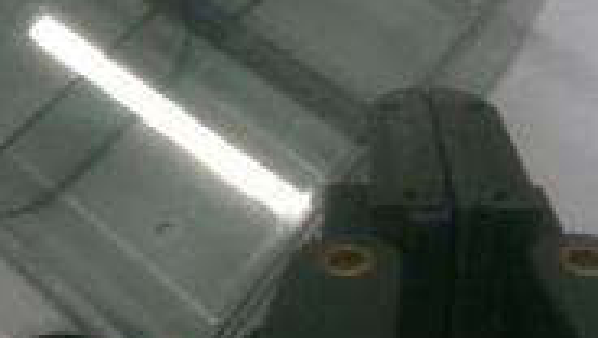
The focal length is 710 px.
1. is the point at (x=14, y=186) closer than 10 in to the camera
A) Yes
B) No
A)
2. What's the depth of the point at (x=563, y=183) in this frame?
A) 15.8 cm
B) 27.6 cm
A)
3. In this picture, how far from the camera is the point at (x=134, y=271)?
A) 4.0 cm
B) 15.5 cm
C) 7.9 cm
B)
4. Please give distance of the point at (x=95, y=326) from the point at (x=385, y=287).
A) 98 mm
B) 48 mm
A)
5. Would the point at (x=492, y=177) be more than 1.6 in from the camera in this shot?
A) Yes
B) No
A)
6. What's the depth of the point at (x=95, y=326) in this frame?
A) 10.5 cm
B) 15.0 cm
B)
